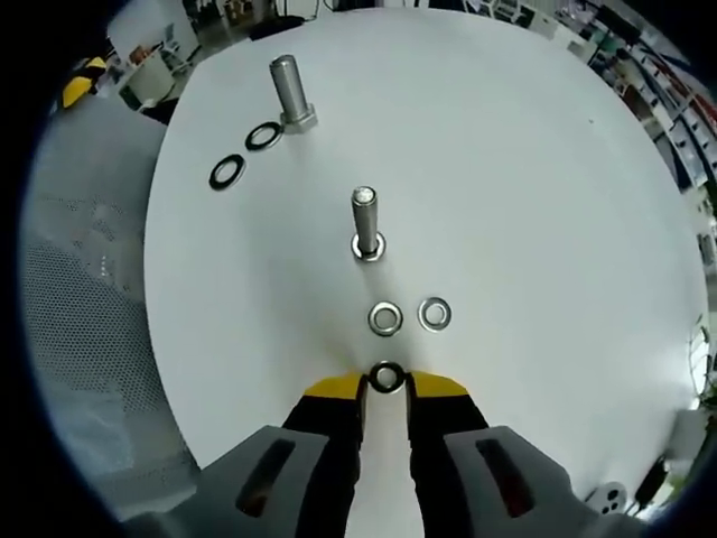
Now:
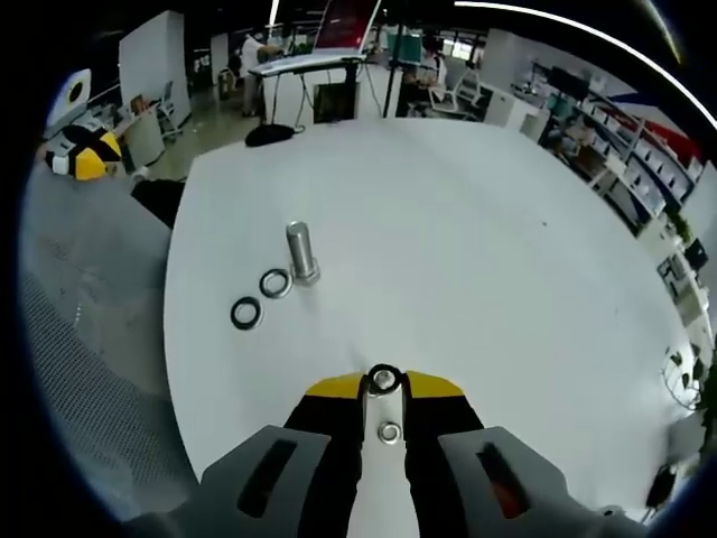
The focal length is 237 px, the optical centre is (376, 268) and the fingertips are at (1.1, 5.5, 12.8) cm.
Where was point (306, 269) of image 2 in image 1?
[298, 112]
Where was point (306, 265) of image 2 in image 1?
[298, 107]
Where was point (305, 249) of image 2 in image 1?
[295, 86]
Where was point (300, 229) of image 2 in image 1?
[287, 58]
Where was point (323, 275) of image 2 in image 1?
[320, 124]
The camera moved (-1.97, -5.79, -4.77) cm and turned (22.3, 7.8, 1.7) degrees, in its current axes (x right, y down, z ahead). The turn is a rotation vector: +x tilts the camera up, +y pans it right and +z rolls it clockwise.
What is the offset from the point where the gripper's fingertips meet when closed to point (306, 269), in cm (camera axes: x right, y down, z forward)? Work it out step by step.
Match in image 1: (298, 112)
Lens distortion: too large to triangulate
Depth by eye ≈ 22.0 cm
Right of the camera ≈ -6.7 cm
Down from the camera ≈ 0.1 cm
Offset = (right, down, depth) - fingertips = (-6.7, 0.1, 22.0) - (1.1, 5.5, 12.8) = (-7.8, -5.4, 9.2) cm
Between the fingers? no
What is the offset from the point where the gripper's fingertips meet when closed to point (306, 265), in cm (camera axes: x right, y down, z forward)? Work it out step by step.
Match in image 1: (298, 107)
Lens distortion: too large to triangulate
Depth by eye ≈ 21.6 cm
Right of the camera ≈ -6.6 cm
Down from the camera ≈ -0.3 cm
Offset = (right, down, depth) - fingertips = (-6.6, -0.3, 21.6) - (1.1, 5.5, 12.8) = (-7.7, -5.8, 8.8) cm
Between the fingers? no
